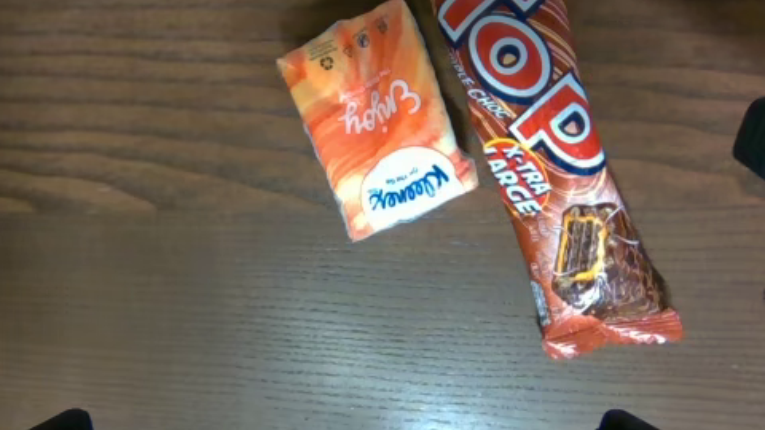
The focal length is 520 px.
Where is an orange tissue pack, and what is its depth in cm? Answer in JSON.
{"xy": [360, 80], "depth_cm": 18.6}
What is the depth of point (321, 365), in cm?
23.7
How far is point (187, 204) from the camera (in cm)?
23.1
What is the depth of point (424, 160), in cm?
18.0
